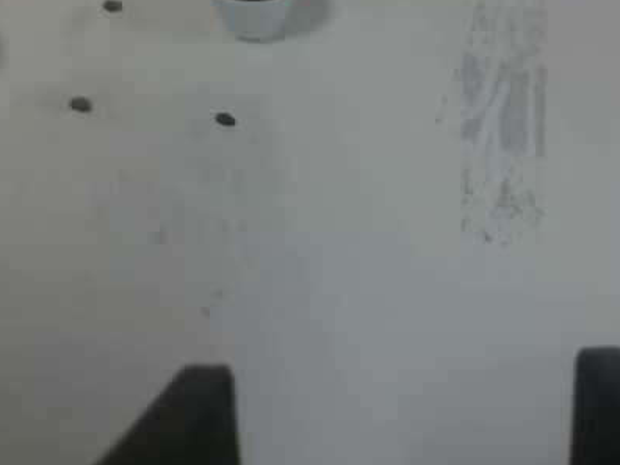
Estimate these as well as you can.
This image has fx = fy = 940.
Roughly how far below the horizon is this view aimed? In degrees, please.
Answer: 55
